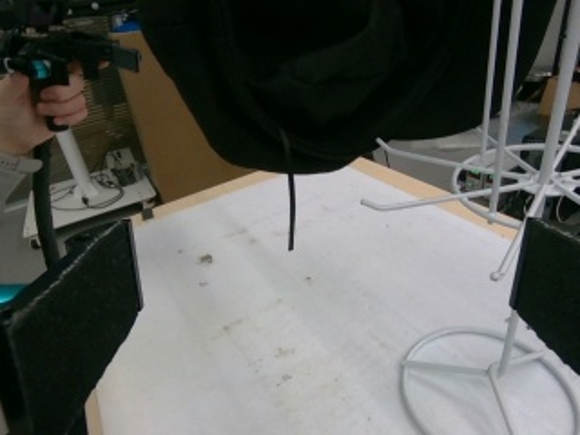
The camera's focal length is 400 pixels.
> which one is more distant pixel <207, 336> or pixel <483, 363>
Pixel <207, 336>
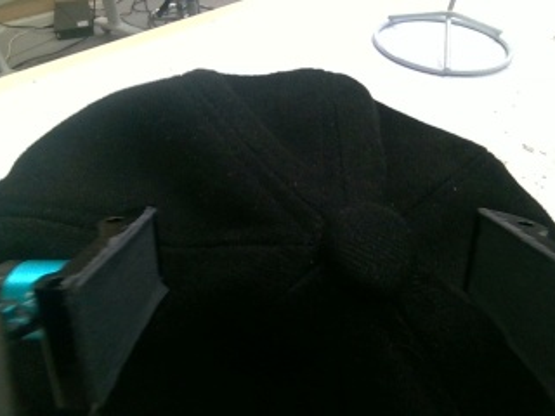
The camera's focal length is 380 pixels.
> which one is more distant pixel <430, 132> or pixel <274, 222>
Pixel <430, 132>
